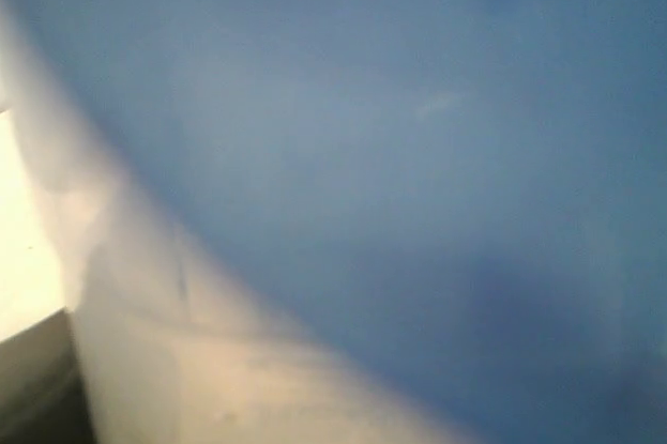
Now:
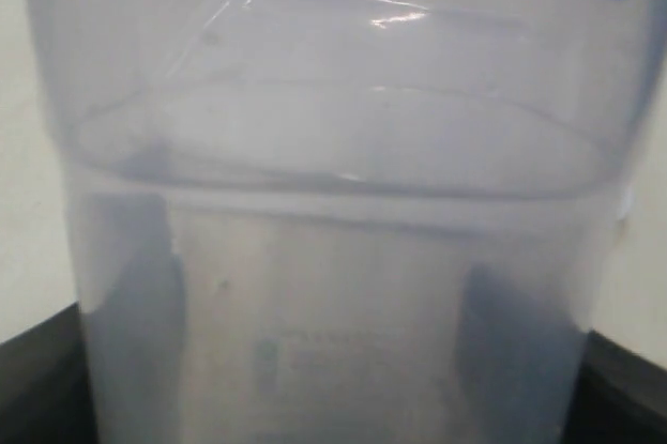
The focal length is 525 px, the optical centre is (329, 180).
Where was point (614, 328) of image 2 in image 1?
out of view
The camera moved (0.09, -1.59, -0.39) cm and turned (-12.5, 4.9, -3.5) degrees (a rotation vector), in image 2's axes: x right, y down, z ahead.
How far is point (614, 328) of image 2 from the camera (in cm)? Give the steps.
Same point in image 1: out of view, so can't triangulate
Estimated depth ≈ 19.5 cm
